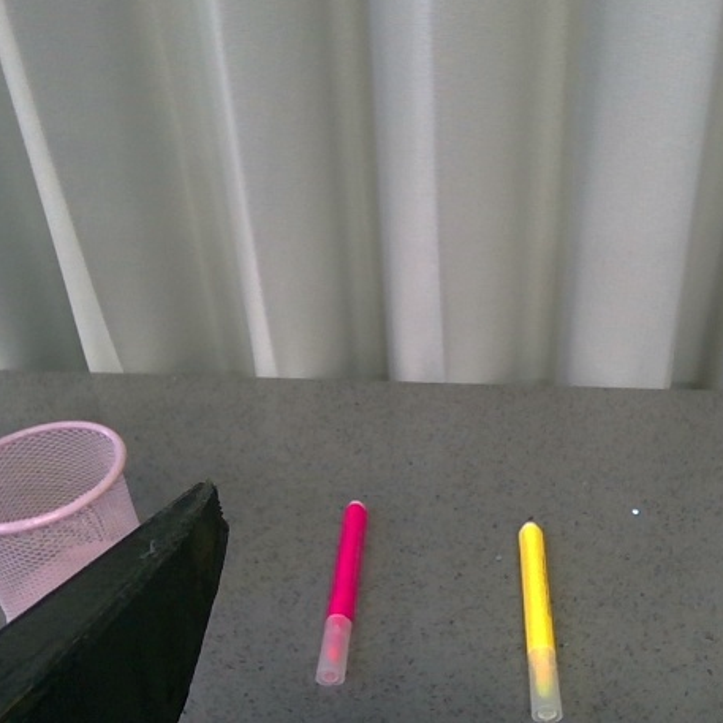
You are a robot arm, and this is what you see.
Q1. In a mirrored, selfie-style preview of this shot, which way from the pink pen at column 329, row 674 is the yellow marker at column 545, row 687: left or right?
A1. left

Q2. With the origin at the pink pen at column 329, row 674 and x increasing to the right in the image, is the yellow marker at column 545, row 687's x coordinate negative or positive?
A2. positive

